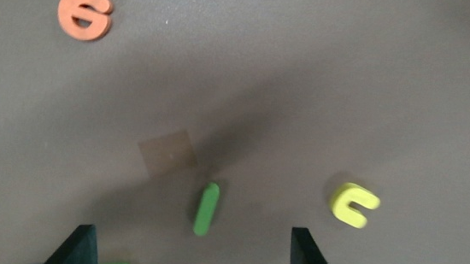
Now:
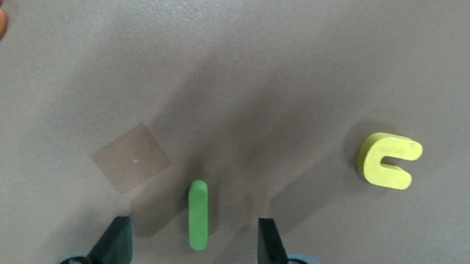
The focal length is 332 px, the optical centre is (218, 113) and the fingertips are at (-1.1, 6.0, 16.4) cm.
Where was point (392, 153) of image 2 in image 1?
[357, 200]
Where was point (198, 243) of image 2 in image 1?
[200, 231]
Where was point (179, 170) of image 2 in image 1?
[201, 171]
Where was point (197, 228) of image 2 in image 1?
[202, 219]
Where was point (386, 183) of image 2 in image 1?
[347, 220]
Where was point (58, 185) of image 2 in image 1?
[104, 159]
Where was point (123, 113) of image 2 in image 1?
[174, 118]
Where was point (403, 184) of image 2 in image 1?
[359, 224]
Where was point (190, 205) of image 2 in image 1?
[202, 201]
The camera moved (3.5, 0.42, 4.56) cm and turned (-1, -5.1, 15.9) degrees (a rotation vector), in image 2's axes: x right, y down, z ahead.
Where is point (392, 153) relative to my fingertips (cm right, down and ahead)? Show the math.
Match in image 1: (357, 200)
Lens distortion: small
Corrected for the turn = (357, 200) rotated by (1, 5.1, -15.9) degrees = (411, 150)
Parallax in x = 411 - 392 = 19 px
Pixels from centre = 411 - 218 = 193 px
Depth = (focal length * move right - pixels from centre * move ahead) / parallax = (332 * 3.5 - 193 * 4.56) / 19 = (1162 - 880.08) / 19 = 281.92 / 19 = 14.8 cm
Right of the camera = (x - centre x) * depth / focal length = (392 - 218) * 14.8 / 332 = 7.8 cm
Down from the camera = (y - centre y) * depth / focal length = (153 - 113) * 14.8 / 332 = 1.8 cm
From the fingertips = (right, down, depth) - fingertips = (7.8, 1.8, 14.8) - (-1.1, 6.0, 16.4) = (8.9, -4.2, -1.6) cm
Would the fingertips close on that exact spot? no
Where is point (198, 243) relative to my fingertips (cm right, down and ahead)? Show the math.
Match in image 1: (200, 231)
Lens distortion: small
Corrected for the turn = (200, 231) rotated by (1, 5.1, -15.9) degrees = (261, 221)
Parallax in x = 261 - 198 = 63 px
Pixels from centre = 261 - 218 = 43 px
Depth = (focal length * move right - pixels from centre * move ahead) / parallax = (332 * 3.5 - 43 * 4.56) / 63 = (1162 - 196.08) / 63 = 965.92 / 63 = 15.3 cm
Right of the camera = (x - centre x) * depth / focal length = (198 - 218) * 15.3 / 332 = -0.9 cm
Down from the camera = (y - centre y) * depth / focal length = (243 - 113) * 15.3 / 332 = 6.0 cm
From the fingertips = (right, down, depth) - fingertips = (-0.9, 6.0, 15.3) - (-1.1, 6.0, 16.4) = (0.2, 0.0, -1.1) cm
Would the fingertips close on that exact spot? yes
